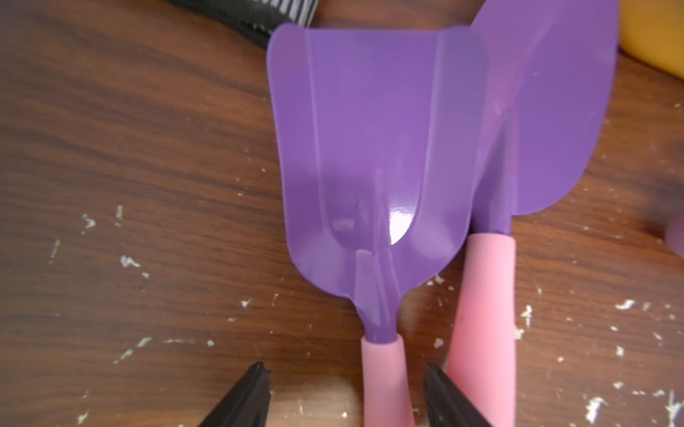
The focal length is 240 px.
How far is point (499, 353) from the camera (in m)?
0.09
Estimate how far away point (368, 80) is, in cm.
8.0
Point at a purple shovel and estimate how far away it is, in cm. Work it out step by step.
Location: (378, 96)
Opposite edges: (286, 225), (467, 227)
Apparent span = √((467 − 286)² + (227 − 225)²) = 181 px
Physical span ≈ 6.8 cm
Depth = focal length × physical span / apparent span = 240 × 6.8 / 181 = 9.0 cm
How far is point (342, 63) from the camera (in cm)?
7.7
